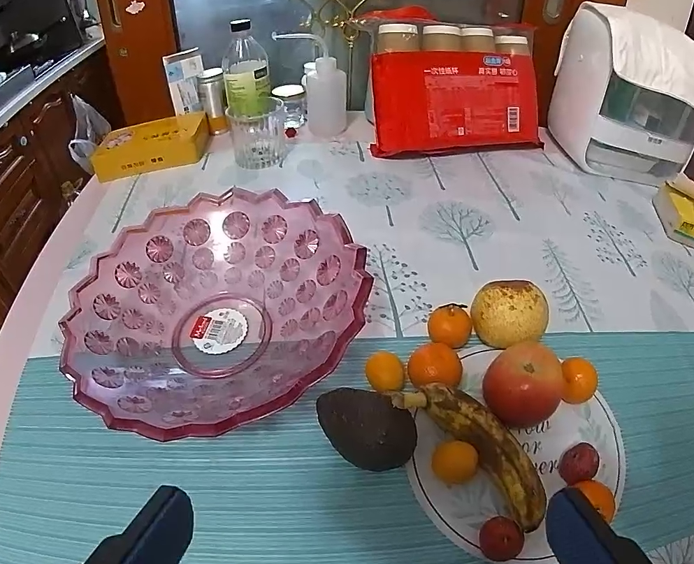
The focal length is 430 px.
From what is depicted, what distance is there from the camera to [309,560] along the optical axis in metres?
0.26

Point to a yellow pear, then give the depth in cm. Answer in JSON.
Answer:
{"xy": [508, 313], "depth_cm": 35.1}

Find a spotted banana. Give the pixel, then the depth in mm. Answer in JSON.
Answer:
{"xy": [489, 442], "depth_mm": 290}

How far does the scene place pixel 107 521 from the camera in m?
0.27

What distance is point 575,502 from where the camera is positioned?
8.6 cm

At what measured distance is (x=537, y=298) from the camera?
354 mm

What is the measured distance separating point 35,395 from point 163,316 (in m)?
0.17

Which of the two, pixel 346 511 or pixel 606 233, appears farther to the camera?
pixel 606 233

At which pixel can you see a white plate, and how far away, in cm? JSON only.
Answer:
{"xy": [604, 442], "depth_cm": 31.4}

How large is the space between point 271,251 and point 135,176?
35.2 centimetres

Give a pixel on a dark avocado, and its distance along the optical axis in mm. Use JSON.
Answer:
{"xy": [367, 428], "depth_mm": 275}

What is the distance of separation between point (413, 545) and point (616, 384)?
25.6 centimetres

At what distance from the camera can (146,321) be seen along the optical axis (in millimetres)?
390

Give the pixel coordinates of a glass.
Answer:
[258, 135]

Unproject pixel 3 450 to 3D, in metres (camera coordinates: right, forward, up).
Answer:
(-0.349, 0.305, -0.143)

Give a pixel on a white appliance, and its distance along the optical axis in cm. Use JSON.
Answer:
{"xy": [636, 100], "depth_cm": 52.3}

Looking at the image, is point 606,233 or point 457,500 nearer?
point 457,500

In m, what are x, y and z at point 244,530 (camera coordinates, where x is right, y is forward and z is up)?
(-0.078, 0.270, -0.178)

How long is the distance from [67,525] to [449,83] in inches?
26.87

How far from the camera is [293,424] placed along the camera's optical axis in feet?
1.09

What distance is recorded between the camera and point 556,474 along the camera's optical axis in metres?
0.30

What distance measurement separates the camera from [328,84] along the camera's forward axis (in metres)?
0.62

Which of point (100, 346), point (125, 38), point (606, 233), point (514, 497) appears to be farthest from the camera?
point (125, 38)
